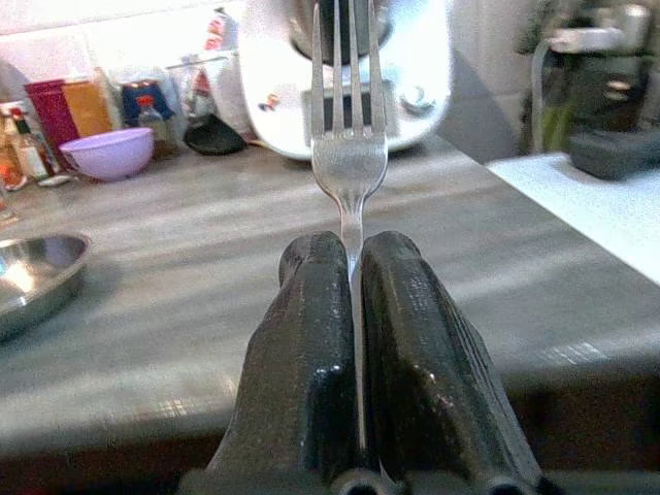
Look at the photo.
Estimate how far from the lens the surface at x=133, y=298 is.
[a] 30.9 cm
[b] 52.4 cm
[a]
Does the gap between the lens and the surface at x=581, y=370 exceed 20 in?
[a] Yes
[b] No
[b]
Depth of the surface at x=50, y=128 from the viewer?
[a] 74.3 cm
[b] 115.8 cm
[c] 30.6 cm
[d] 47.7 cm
[a]
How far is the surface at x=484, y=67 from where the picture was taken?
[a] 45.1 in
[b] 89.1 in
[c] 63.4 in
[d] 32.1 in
[d]
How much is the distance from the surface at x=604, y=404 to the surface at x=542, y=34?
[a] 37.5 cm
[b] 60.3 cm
[b]
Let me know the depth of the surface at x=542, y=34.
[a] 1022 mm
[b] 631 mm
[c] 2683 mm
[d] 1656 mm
[b]
